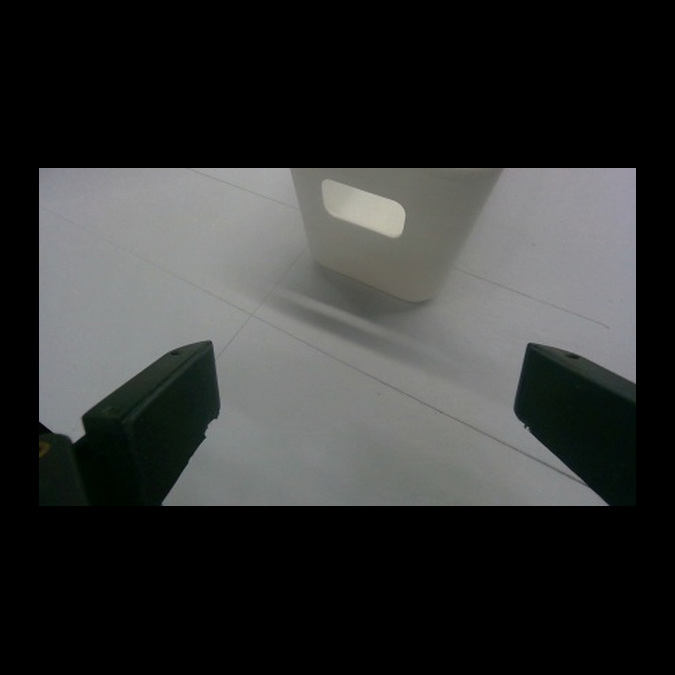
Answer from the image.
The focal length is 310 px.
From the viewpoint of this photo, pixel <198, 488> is 14.8 centimeters away.
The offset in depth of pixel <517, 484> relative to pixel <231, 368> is -3.3 centimeters.
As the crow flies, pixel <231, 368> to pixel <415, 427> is 10.6 centimeters.
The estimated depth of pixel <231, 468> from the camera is 15.1 centimeters.
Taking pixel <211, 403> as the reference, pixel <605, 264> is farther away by 11.0 centimeters.
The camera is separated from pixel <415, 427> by 15.6 centimeters.
